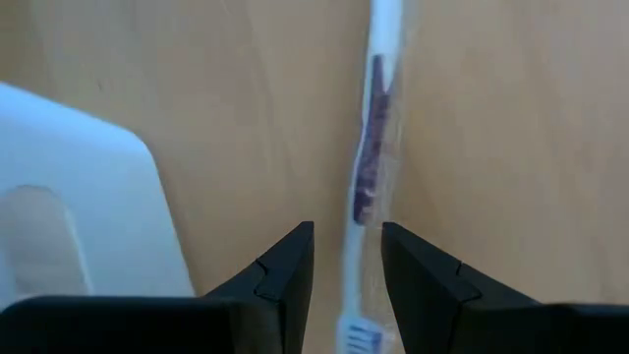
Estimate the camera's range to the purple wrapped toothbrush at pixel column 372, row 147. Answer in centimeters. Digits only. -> 12.0
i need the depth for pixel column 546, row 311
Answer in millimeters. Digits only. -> 39
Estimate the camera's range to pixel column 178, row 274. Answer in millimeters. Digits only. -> 126
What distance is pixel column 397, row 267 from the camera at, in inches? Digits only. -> 3.5
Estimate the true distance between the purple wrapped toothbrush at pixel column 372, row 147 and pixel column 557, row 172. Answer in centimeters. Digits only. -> 6.7
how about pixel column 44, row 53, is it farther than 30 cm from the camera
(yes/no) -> No.
